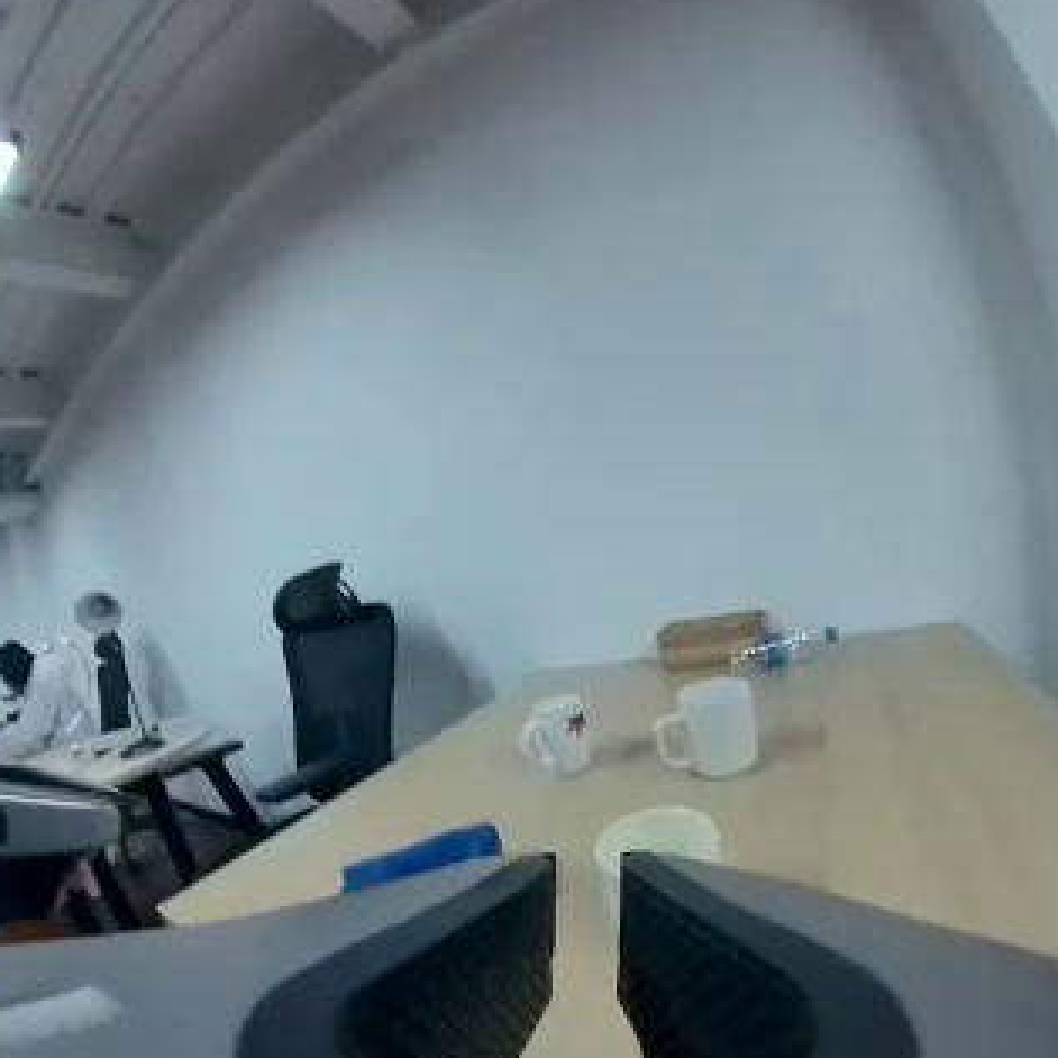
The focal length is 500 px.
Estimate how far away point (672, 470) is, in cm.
107.4
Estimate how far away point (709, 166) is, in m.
0.89
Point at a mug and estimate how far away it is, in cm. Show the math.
Location: (712, 739)
Edges: (655, 727), (756, 727)
Size in the image = 756 - 655 = 101 px
Real size ~ 11.7 cm
Distance = focal length * real size / size in the image = 500 * 11.7 / 101 = 57.9 cm
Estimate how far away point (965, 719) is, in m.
0.53
